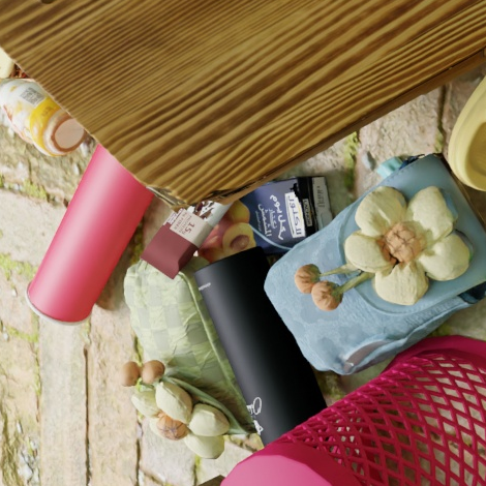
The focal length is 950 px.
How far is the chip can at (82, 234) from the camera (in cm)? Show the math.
Opposite edges: (124, 168), (51, 319)
Real size across the view ≈ 16.3 cm
Apparent size = √((124 - 51)² + (319 - 168)²) = 168 px
Distance = focal length · real size / apparent size = 950 · 16.3 / 168 = 92.2 cm
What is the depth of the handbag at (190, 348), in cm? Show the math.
Opposite edges: (135, 262), (217, 458)
Real size across the view ≈ 18.8 cm
Apparent size = √((217 - 135)² + (458 - 262)²) = 212 px
Distance = focal length · real size / apparent size = 950 · 18.8 / 212 = 84.2 cm
